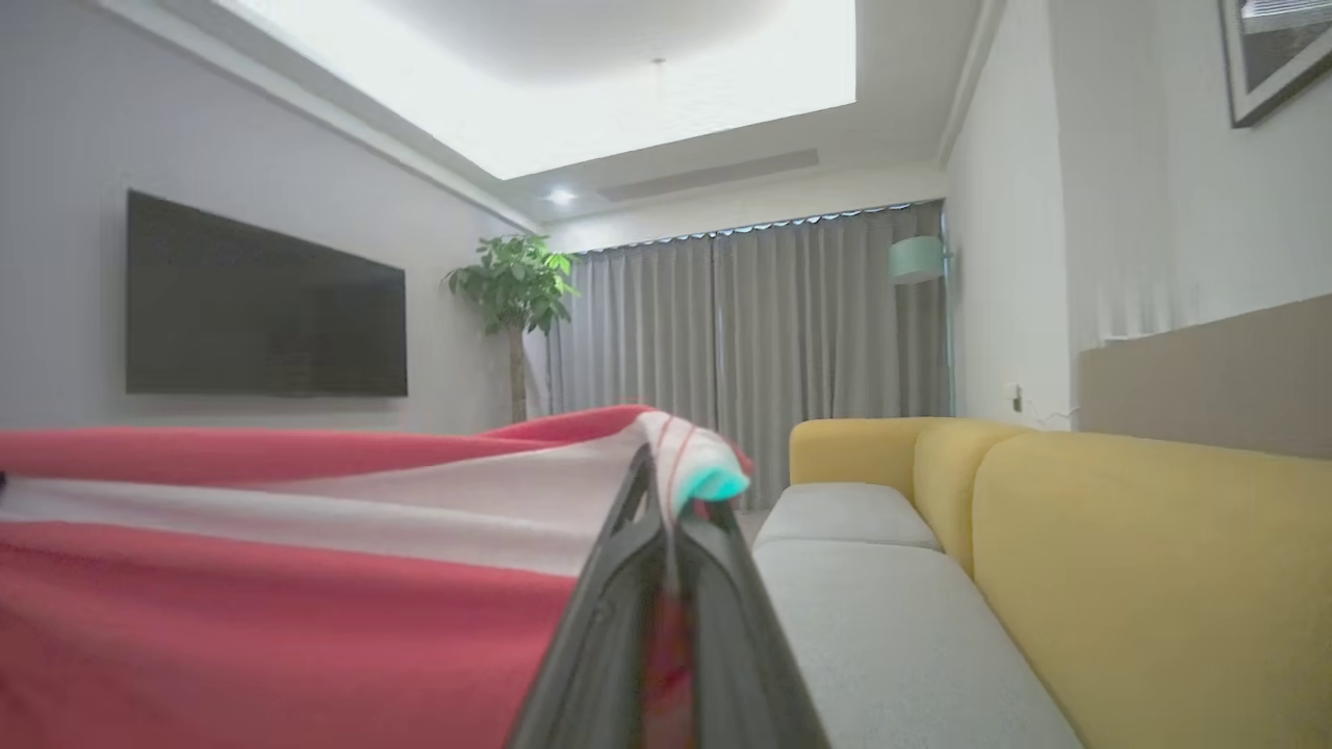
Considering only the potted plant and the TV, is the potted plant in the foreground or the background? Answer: the background
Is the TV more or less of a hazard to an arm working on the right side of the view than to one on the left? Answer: less
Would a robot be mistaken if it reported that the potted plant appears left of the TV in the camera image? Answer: yes
